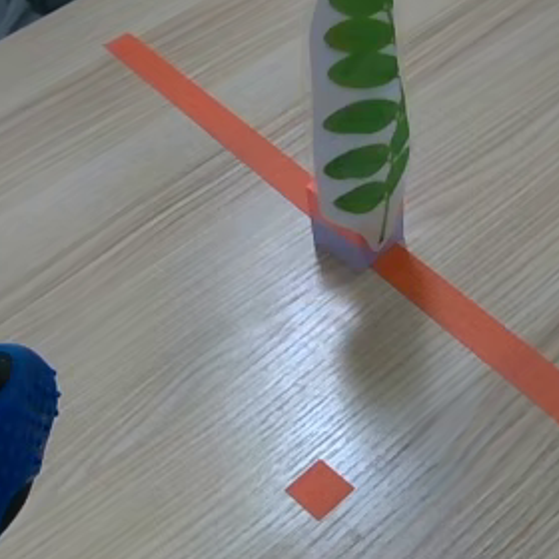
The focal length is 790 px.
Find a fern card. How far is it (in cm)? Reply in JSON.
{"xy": [358, 96], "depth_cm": 28.1}
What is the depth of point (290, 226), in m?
0.385
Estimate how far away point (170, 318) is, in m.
0.365
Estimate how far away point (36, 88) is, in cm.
46.6
